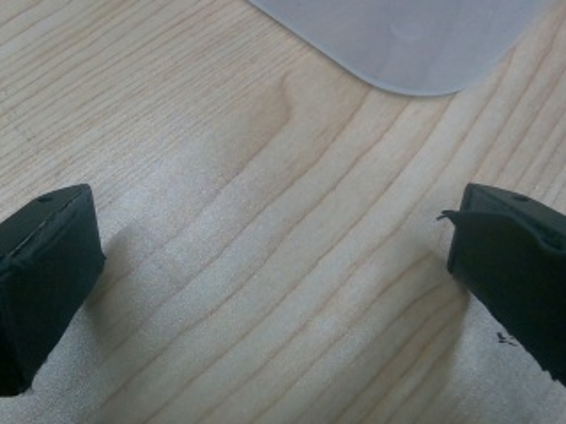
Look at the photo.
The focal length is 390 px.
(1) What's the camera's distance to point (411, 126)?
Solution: ~11.9 cm
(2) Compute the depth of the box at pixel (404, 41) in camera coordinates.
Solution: ~13.0 cm
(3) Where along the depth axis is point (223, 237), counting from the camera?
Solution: ~10.0 cm
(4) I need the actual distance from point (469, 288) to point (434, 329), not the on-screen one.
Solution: ~1.3 cm
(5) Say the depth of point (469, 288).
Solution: ~9.4 cm
